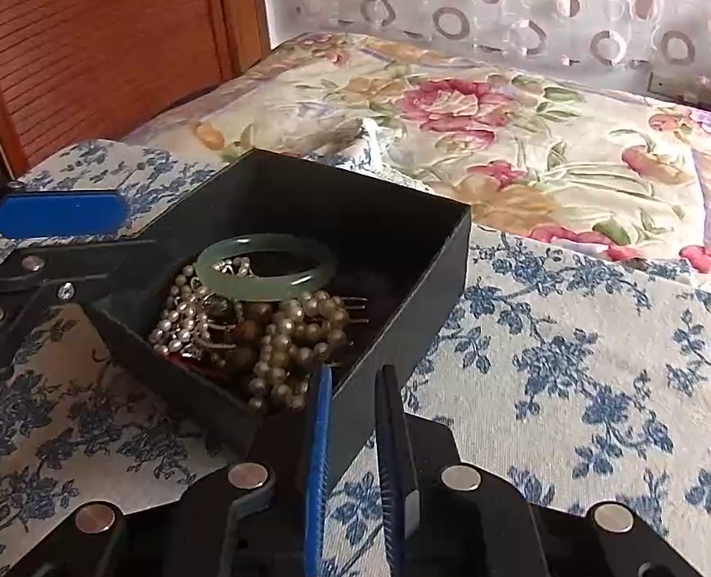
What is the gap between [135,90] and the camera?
1.024 m

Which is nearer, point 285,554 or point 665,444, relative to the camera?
point 285,554

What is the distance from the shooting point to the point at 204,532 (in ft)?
0.216

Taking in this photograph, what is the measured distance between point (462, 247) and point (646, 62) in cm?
192.1

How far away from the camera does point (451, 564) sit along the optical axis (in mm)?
69

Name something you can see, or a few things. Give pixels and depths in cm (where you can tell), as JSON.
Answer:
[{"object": "box", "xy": [440, 263], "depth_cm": 18.9}, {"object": "bangle", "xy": [276, 263]}]

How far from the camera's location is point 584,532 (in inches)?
2.65

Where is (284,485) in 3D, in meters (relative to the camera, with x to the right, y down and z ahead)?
(-0.012, 0.035, 0.082)

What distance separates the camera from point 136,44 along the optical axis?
0.976m

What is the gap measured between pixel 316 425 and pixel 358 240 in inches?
6.11

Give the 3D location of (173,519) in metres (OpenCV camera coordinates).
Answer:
(-0.028, 0.036, 0.068)

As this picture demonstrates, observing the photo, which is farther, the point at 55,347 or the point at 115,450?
the point at 55,347

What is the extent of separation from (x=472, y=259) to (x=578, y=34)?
72.27 inches

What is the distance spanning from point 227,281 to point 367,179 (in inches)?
3.14

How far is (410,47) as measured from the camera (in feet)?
4.150

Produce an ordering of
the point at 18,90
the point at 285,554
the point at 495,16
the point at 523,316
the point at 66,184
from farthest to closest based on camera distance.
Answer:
the point at 495,16 > the point at 18,90 > the point at 66,184 > the point at 523,316 > the point at 285,554

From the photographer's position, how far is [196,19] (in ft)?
3.668

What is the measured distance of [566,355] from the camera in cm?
21.5
